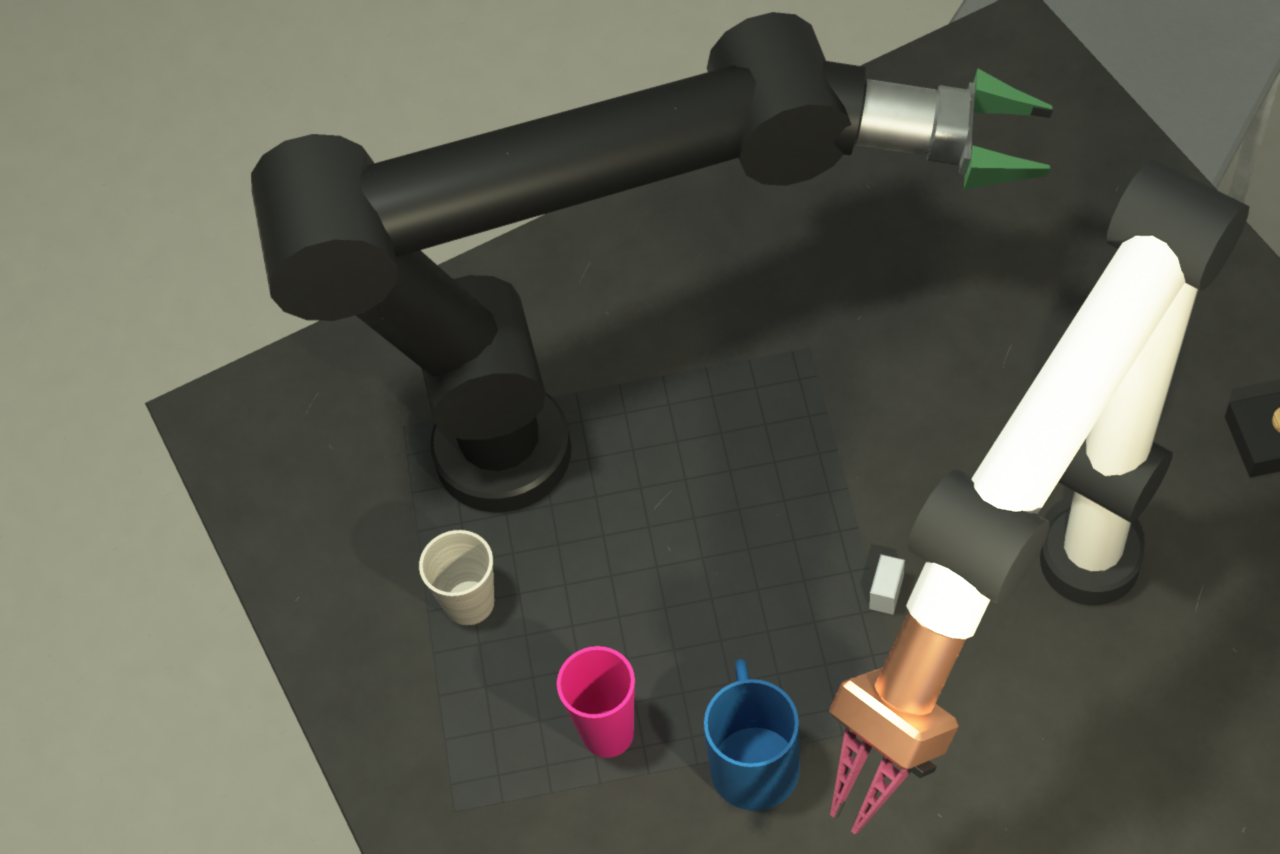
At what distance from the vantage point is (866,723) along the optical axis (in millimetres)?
1469

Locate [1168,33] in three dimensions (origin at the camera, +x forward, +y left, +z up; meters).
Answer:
(2.774, -0.736, 0.548)

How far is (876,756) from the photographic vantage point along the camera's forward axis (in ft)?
5.80

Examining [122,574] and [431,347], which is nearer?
[431,347]

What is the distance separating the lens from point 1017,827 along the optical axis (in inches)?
67.86

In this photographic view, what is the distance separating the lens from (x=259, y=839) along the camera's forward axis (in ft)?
9.00

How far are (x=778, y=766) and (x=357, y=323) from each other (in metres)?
0.69

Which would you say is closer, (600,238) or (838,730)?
(838,730)

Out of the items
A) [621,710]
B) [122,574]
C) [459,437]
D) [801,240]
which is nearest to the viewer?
[621,710]

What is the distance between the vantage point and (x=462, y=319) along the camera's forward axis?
1.73m

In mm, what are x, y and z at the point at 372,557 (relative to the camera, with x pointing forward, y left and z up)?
(1917, 257, -126)

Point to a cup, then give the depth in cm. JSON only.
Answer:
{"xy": [599, 693], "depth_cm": 178.1}

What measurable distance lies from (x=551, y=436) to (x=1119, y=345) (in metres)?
0.68

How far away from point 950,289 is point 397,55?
172.0cm

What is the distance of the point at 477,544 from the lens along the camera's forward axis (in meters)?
1.83

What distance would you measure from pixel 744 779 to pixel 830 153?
0.55 meters

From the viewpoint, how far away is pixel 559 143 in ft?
5.42

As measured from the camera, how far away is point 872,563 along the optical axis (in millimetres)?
1870
